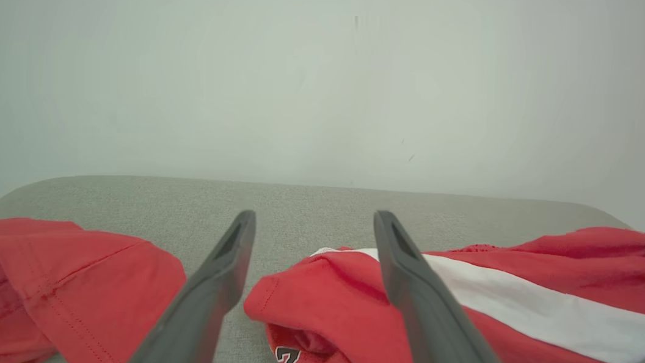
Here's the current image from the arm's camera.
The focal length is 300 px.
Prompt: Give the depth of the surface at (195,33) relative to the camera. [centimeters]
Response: about 47.0 centimeters

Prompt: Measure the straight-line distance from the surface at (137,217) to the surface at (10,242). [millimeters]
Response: about 155 millimeters

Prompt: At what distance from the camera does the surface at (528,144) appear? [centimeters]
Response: about 69.2 centimeters

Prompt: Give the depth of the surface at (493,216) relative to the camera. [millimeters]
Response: about 461 millimeters

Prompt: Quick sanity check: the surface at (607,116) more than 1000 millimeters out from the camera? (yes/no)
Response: no

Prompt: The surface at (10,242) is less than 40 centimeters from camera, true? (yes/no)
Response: yes

